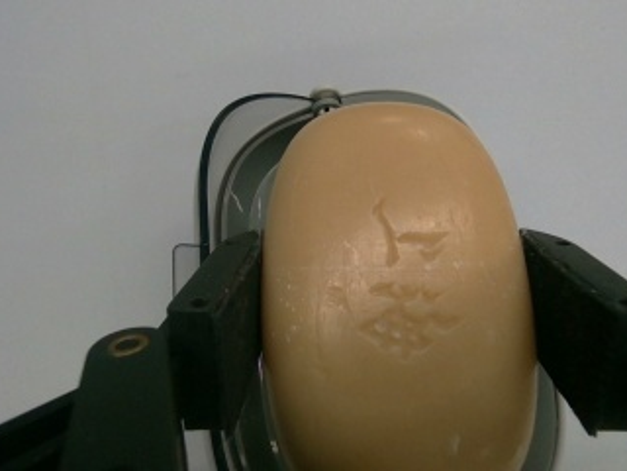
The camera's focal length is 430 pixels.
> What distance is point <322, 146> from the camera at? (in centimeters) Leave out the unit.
9.2
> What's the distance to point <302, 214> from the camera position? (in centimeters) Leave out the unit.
8.5
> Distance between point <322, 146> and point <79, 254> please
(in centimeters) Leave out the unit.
12.8
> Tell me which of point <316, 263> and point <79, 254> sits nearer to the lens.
point <316, 263>
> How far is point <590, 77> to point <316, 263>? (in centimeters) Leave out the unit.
19.7
